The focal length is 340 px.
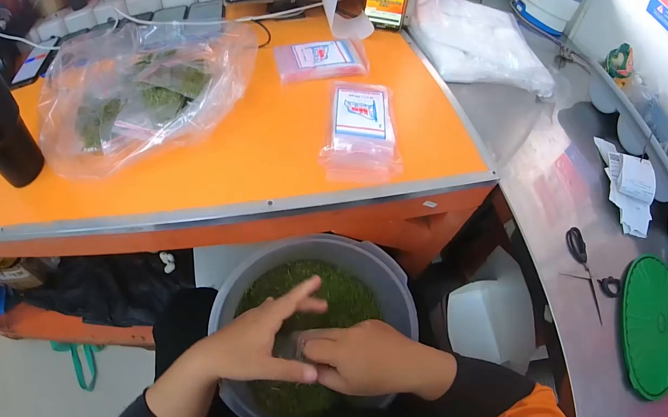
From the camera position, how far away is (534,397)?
0.27m

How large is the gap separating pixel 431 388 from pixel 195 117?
384mm

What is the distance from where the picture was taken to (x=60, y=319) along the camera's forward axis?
0.82 metres

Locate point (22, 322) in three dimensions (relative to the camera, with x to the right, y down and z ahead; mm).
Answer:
(-1106, 469, 767)

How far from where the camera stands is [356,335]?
0.959 feet

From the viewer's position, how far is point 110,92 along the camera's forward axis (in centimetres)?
35.2

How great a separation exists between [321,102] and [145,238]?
28.5 cm

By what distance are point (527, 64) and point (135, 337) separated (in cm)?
130.2

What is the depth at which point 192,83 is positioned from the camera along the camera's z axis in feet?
1.21

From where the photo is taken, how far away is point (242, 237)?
38.4cm

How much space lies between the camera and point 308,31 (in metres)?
0.52

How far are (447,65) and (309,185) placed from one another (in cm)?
37.2

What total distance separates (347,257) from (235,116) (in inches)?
9.69

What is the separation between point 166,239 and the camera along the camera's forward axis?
14.58 inches

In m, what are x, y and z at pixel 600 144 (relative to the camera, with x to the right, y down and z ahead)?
(0.566, -0.111, 0.522)

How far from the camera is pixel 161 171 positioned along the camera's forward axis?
1.124 ft

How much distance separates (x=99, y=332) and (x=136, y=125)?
89.4cm

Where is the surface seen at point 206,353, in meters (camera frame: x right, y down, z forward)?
(-0.113, 0.138, 0.273)
